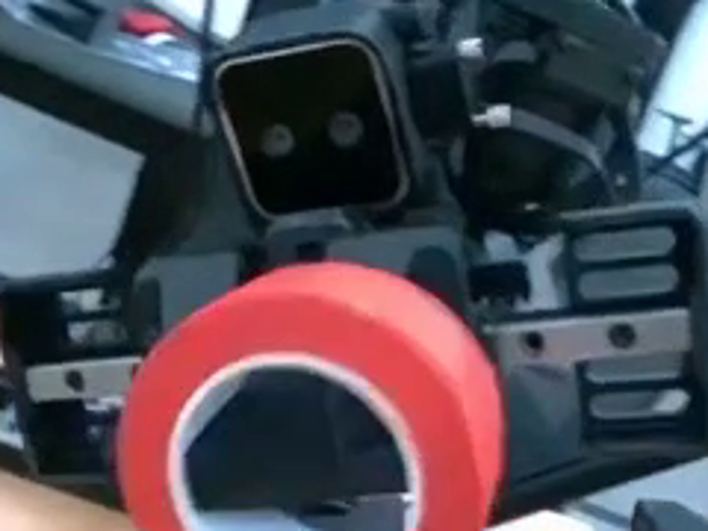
Input: How far does the camera sit from pixel (151,464), in millimeters? Roughly is fine.
Output: 154
Input: Of pixel (154,30) and pixel (57,160), which lies nearer to the camera?
Output: pixel (154,30)
Input: Straight-line distance, pixel (588,269) to pixel (151,464), in millimeters? Roughly is fine.
Output: 117
Input: What's the z-distance of pixel (497,275) from the camera, in millimeters? Roughly is fine.
Output: 226
